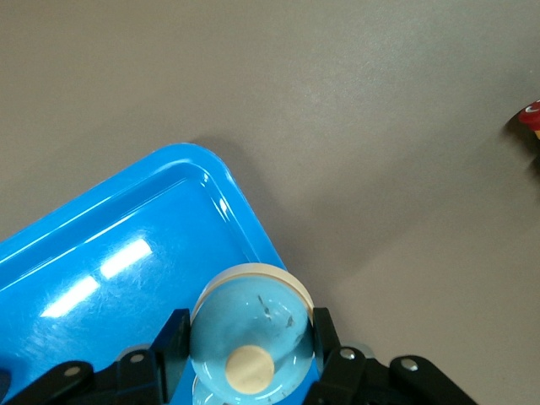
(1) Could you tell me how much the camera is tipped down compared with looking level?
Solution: 87 degrees
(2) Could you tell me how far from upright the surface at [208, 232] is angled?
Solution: 90 degrees
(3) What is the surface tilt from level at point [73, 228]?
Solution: 67 degrees
